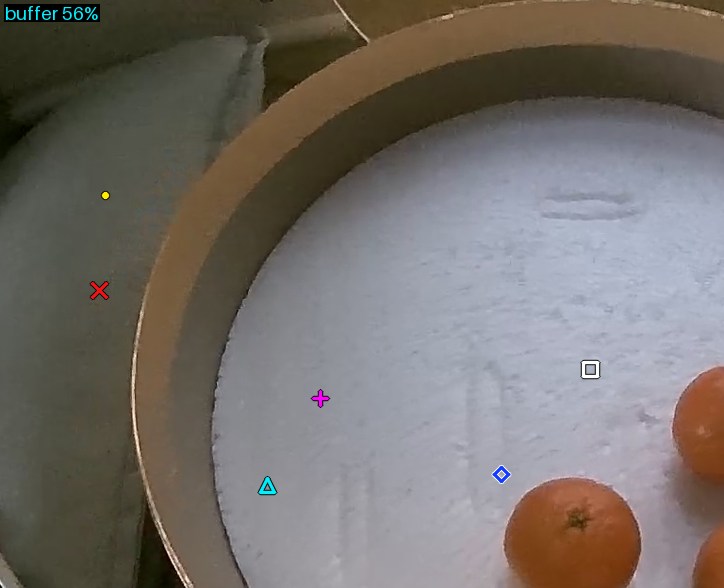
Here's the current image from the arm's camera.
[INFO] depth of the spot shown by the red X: 36.6 cm
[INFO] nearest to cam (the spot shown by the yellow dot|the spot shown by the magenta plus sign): the spot shown by the magenta plus sign
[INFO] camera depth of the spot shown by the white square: 27.3 cm
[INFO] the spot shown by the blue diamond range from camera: 25.3 cm
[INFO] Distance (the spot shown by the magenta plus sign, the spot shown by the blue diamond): 8.3 cm
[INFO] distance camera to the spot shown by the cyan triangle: 27.4 cm
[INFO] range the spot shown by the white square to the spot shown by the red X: 25.7 cm
